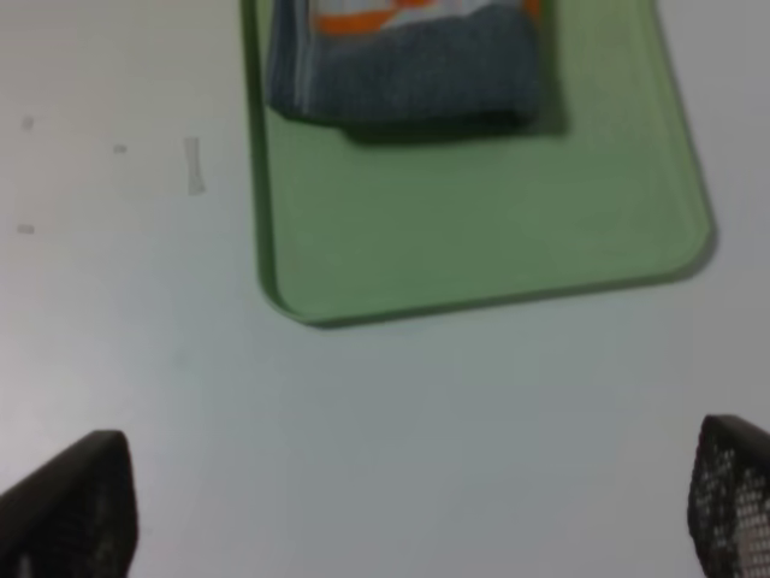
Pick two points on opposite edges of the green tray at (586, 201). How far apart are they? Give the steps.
Physical size ≈ 27.3 cm
Edge pixels: (254, 164), (687, 137)
Size in the image = √((687 - 254)² + (164 - 137)²) = 434 px
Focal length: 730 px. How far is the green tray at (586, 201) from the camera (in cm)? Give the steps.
Distance from the camera = focal length × physical size / size in the image = 730 × 27.3 / 434 = 45.9 cm
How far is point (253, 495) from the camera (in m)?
0.403
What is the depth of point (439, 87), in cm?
43.2
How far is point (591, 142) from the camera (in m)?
0.468
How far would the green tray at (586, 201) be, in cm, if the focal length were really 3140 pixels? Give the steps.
Distance from the camera = focal length × physical size / size in the image = 3140 × 27.3 / 434 = 197.5 cm
